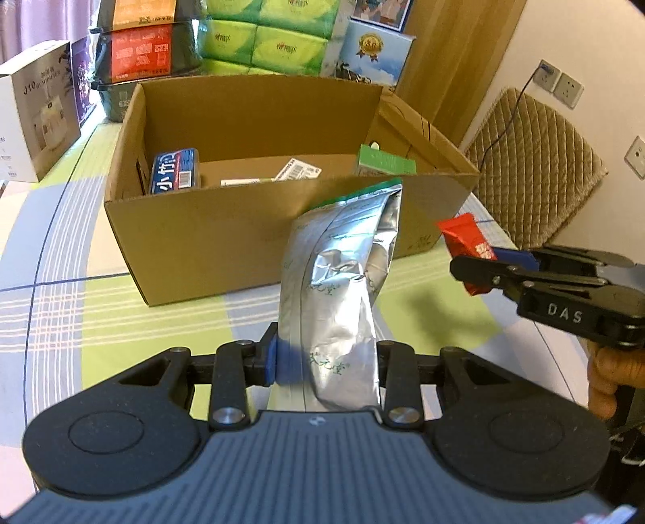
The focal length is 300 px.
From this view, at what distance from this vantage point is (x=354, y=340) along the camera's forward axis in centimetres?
10.0

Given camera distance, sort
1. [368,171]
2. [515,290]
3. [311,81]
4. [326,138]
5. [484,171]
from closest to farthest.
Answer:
[515,290] → [368,171] → [311,81] → [326,138] → [484,171]

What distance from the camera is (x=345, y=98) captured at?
0.38 metres

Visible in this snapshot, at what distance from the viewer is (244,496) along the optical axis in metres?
0.04

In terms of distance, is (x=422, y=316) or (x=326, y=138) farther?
(x=326, y=138)

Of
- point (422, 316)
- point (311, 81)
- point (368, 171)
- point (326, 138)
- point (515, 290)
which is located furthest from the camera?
point (326, 138)

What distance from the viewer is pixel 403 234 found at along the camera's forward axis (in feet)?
1.01

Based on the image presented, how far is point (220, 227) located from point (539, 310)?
0.20 metres

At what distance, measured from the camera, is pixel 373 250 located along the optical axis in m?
0.13

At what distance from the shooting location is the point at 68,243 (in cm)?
25.1

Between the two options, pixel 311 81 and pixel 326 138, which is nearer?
pixel 311 81

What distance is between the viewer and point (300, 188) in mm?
196

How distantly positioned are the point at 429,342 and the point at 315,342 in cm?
22.4

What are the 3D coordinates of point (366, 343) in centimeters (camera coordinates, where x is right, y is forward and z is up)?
(1.6, 9.9, -2.9)

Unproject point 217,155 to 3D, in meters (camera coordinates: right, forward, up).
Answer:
(-0.139, 0.376, 0.137)

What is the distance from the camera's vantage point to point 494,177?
82.0 cm

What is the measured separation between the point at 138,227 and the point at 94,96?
0.49 m

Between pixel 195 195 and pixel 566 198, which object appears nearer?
pixel 195 195

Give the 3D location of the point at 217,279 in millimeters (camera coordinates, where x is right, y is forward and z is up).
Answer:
(-86, 244, -20)

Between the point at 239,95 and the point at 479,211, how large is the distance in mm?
425

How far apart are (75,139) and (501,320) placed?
697 millimetres

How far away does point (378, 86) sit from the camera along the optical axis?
376mm

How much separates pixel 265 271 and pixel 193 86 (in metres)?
0.23
